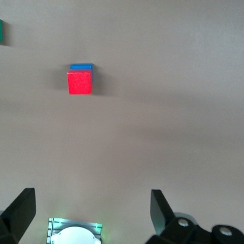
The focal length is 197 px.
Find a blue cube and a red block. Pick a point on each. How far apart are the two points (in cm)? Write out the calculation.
Blue cube: pixel (81, 66), depth ≈ 46.2 cm
Red block: pixel (79, 82), depth ≈ 42.7 cm
Gap in the image plane ≈ 4.4 cm
Depth gap = 46.2 - 42.7 = 3.5 cm
Total distance = sqrt(gap in the image plane^2 + depth gap^2) = sqrt(4.4^2 + 3.5^2) = 5.6 cm
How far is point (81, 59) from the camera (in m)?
0.50
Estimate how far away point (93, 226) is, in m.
0.72
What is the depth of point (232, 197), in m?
0.68
